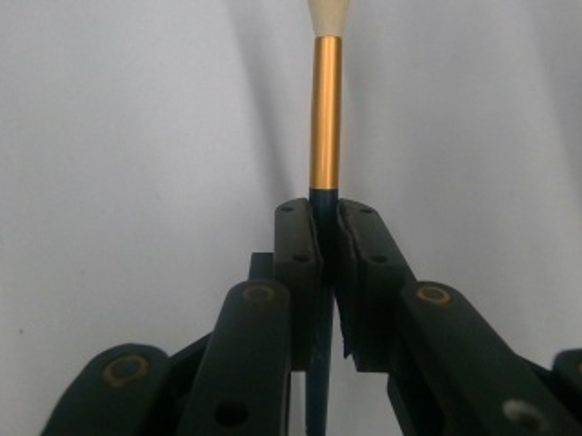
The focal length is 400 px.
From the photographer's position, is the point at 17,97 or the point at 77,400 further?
the point at 17,97

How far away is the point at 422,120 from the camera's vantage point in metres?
0.128

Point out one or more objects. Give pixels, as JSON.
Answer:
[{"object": "small brush", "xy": [324, 109]}]

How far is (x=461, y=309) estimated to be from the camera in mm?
68

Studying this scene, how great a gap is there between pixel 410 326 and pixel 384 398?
81 millimetres

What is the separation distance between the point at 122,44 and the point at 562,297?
166 mm

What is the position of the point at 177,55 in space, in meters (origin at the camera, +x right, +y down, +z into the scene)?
(-0.036, -0.052, 0.125)

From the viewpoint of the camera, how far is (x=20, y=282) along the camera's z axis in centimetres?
12.8

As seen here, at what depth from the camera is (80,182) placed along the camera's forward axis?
0.414 ft

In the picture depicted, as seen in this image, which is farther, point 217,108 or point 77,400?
point 217,108

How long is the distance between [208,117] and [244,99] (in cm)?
1.3

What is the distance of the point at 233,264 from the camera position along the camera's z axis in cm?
13.0

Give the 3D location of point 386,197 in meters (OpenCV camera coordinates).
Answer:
(0.031, -0.007, 0.130)

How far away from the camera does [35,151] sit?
12.5 centimetres

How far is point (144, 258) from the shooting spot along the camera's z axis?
128 millimetres

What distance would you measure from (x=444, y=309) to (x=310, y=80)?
0.087m

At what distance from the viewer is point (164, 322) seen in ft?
0.428
